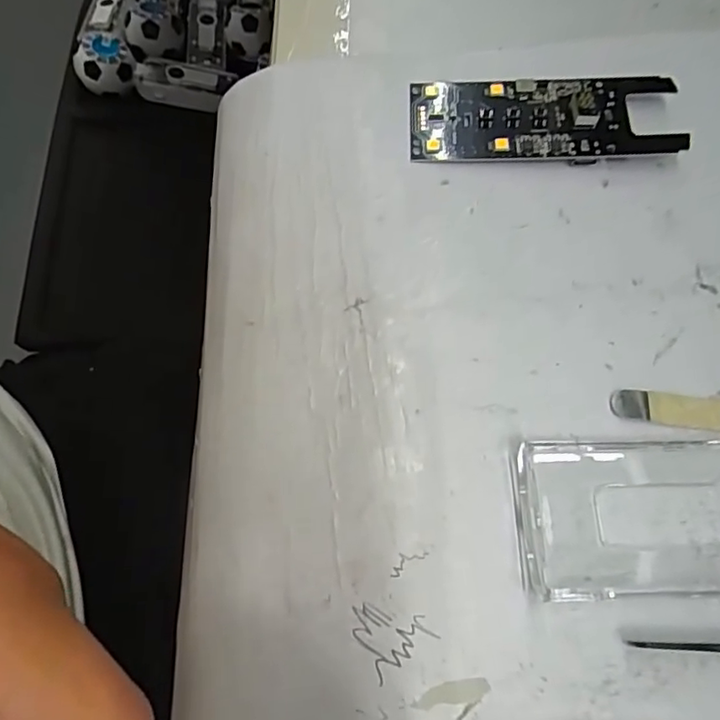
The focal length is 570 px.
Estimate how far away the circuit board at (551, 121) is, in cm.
21.8
